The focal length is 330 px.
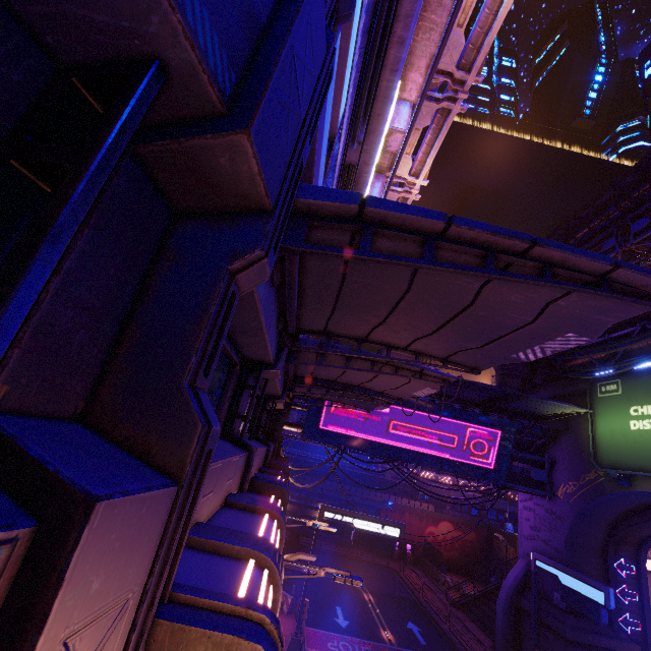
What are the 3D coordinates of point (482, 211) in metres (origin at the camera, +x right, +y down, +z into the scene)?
(36.00, -26.21, 74.56)

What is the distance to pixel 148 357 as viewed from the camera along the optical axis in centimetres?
162

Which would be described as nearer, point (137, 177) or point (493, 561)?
point (137, 177)

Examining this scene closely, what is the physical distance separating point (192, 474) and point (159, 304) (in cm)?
87

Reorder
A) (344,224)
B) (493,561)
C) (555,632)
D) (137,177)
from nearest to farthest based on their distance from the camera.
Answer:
(137,177), (344,224), (555,632), (493,561)

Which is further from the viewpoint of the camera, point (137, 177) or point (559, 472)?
point (559, 472)

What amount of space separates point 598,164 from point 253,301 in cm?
9839

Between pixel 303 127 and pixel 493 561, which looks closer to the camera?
pixel 303 127

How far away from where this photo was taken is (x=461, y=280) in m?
3.97

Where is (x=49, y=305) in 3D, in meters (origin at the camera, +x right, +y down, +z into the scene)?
(-1.08, -0.08, 1.27)

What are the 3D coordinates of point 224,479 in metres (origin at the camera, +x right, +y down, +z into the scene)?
(-1.28, 1.95, 4.11)

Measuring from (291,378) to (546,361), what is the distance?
24.1m

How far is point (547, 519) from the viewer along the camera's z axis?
73.6ft

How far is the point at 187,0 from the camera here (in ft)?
3.97

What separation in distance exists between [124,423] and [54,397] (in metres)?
0.29

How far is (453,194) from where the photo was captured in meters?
76.3

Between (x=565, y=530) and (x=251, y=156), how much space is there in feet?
93.9

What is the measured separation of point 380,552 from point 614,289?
45.0 meters

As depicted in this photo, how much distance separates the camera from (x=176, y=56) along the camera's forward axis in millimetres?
1289

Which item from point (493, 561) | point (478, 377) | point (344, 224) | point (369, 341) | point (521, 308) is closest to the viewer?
point (344, 224)

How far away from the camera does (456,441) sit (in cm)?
2203

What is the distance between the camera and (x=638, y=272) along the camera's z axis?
316 centimetres

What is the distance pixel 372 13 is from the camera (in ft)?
16.2
